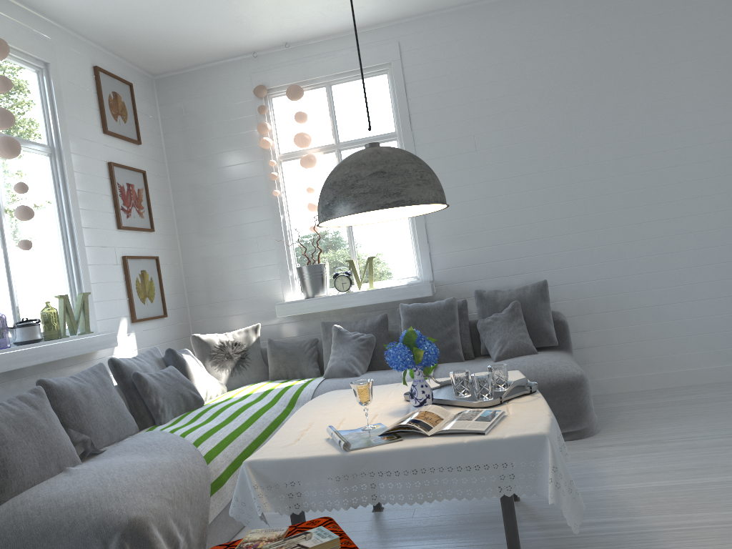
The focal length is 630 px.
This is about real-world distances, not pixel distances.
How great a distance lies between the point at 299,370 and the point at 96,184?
2.33 metres

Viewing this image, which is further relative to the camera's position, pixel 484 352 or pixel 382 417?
pixel 484 352

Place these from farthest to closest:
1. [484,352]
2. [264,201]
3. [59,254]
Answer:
[264,201] > [484,352] > [59,254]

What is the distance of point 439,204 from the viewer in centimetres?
267

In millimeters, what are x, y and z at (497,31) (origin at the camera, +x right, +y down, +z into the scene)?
(1201, -2321, 5772)

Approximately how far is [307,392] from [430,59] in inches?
128

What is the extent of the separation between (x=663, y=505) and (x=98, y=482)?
276cm

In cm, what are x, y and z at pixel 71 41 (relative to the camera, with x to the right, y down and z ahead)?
(-240, -199, 517)

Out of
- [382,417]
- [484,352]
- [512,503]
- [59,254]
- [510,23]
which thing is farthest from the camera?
[510,23]

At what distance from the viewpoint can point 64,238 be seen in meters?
4.82

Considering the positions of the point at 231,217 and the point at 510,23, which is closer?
the point at 510,23

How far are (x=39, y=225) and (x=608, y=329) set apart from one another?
15.6 feet

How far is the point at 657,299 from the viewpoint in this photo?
5593mm

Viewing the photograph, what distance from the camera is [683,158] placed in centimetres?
551

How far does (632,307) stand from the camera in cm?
564

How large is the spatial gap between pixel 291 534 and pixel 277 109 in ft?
16.5

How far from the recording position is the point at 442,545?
3043mm

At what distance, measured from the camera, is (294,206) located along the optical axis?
6.28m

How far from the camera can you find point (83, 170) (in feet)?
16.7

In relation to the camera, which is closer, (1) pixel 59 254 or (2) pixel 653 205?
(1) pixel 59 254

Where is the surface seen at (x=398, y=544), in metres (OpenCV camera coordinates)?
(0.16, 1.28, 3.13)

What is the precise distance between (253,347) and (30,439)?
2729mm

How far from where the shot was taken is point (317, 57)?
6.11 meters
